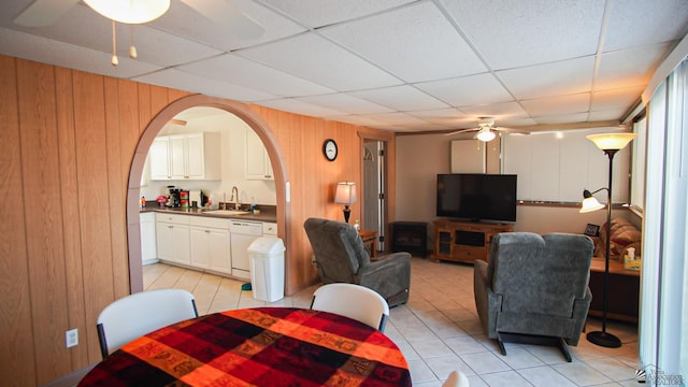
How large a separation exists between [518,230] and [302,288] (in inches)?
143

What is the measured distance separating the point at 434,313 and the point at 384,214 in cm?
296

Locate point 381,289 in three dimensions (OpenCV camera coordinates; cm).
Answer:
(38, 98, 368)

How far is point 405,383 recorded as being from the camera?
51.4 inches

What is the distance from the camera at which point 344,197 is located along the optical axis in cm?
503

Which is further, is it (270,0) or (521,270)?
(521,270)

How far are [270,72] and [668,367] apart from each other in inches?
127

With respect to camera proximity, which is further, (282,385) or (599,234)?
(599,234)

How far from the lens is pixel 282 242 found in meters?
4.23

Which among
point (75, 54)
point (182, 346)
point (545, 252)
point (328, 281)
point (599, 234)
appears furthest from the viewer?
point (599, 234)

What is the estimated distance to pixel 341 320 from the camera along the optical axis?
1.88 meters

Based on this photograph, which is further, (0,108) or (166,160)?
(166,160)

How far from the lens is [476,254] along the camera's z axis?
571cm

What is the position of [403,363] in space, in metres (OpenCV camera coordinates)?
(0.24, 0.68, 1.44)

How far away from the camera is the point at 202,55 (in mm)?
2217

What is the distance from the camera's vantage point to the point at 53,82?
2416 millimetres

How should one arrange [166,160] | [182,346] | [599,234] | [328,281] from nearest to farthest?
1. [182,346]
2. [328,281]
3. [599,234]
4. [166,160]

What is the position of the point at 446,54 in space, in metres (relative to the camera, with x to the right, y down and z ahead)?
(0.63, -0.86, 2.23)

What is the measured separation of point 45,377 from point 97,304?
1.69 ft

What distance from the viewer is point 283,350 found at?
5.14 ft

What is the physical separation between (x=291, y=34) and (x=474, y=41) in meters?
1.01

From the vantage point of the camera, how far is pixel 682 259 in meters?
2.12

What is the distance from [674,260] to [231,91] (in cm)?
344
